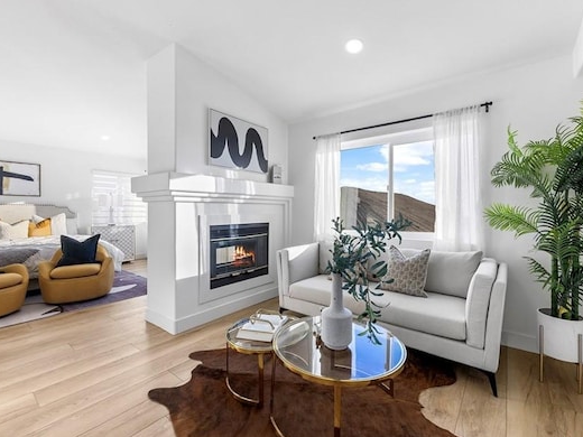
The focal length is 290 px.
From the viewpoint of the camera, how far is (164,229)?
2.73 meters

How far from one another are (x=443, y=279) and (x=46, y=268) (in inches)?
164

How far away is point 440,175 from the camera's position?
9.15ft

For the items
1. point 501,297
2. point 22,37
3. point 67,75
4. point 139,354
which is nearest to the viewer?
point 501,297

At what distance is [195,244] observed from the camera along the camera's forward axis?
2.81 metres

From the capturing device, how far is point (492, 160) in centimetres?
258

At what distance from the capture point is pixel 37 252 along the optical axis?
3.67 m

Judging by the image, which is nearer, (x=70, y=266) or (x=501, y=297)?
(x=501, y=297)

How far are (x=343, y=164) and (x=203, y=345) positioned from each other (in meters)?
2.54

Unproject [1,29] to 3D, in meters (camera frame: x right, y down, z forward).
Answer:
(-2.55, -1.66, 2.58)

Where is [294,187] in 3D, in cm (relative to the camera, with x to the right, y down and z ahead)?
(4, -42, 396)

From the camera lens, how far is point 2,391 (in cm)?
179

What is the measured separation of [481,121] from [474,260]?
1.25 m

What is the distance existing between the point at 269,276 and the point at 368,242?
237 centimetres

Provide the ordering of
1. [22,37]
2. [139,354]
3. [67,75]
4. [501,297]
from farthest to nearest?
[67,75], [22,37], [139,354], [501,297]

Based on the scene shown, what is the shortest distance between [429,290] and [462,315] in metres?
0.56

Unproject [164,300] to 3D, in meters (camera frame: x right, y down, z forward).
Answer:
(-1.20, 0.78, 2.74)

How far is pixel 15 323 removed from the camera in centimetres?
278

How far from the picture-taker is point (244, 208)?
10.9 ft

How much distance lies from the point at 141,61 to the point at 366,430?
3623 mm

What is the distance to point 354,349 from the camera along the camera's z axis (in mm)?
1555

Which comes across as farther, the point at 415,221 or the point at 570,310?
the point at 415,221

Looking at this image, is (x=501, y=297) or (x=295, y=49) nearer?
(x=501, y=297)
